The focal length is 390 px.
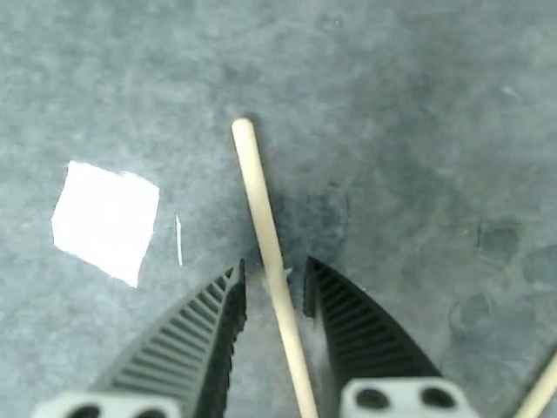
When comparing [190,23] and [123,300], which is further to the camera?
[123,300]

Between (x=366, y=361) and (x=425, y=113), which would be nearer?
(x=366, y=361)

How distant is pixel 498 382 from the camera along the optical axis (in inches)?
5.62

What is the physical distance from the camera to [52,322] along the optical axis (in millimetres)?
126

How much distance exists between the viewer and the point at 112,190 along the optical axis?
0.377 ft

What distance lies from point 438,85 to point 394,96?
1.3cm

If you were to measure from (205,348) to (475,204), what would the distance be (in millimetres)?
91

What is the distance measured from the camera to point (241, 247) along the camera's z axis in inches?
4.82

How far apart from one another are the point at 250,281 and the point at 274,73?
0.063 metres

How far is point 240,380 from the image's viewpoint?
13.6cm

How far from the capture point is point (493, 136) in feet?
0.385

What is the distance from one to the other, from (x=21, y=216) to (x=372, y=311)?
0.103 m

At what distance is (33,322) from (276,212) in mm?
85

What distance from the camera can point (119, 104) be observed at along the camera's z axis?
108 millimetres

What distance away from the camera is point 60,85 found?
106mm

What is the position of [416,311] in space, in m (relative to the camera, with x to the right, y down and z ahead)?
(0.047, 0.034, 0.132)

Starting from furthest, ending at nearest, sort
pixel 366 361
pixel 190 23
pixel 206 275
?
pixel 206 275 → pixel 190 23 → pixel 366 361

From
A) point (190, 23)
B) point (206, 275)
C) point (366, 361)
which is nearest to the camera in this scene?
point (366, 361)

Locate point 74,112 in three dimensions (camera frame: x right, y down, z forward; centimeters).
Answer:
(-5.6, -2.7, 10.8)

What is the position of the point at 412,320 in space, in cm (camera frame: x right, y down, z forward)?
(4.6, 3.7, 13.3)

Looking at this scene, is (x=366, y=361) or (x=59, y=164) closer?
(x=366, y=361)

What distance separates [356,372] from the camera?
80mm

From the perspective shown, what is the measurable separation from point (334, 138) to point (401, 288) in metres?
0.055
